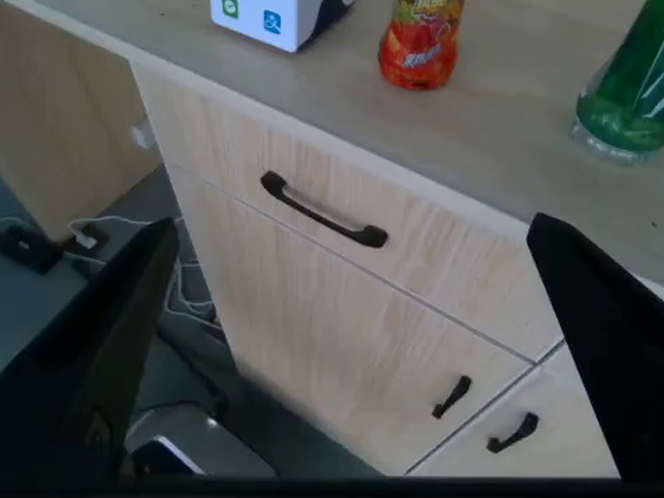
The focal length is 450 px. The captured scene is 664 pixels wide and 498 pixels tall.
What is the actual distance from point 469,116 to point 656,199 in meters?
0.148

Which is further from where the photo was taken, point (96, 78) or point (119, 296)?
point (96, 78)

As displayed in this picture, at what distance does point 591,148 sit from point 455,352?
0.250 m

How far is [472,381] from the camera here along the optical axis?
53.3 centimetres

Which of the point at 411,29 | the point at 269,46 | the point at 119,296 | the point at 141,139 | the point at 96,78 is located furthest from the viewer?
the point at 141,139

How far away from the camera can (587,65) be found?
415 mm

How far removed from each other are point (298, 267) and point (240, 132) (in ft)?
0.684

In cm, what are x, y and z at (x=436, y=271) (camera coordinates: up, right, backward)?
(-2.1, 9.0, -40.2)

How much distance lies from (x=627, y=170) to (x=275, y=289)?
0.474 m

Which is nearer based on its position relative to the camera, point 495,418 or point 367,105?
point 367,105

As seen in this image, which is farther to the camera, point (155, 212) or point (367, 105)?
point (155, 212)

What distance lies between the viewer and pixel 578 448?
52.0 cm

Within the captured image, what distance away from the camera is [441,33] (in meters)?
0.339

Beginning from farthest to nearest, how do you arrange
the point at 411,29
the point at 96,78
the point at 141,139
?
1. the point at 141,139
2. the point at 96,78
3. the point at 411,29

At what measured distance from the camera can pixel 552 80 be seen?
0.402 meters

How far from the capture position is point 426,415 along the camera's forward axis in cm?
72.5

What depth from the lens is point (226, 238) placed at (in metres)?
0.645

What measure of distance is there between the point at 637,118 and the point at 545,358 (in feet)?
0.707

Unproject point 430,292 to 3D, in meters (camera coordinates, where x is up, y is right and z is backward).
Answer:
(-0.042, 0.093, -0.435)

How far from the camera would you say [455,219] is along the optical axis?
336mm

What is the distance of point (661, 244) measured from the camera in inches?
12.31

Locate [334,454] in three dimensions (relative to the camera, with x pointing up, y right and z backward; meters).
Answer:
(-0.547, 0.003, -1.208)

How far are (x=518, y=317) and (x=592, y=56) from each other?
0.827 feet
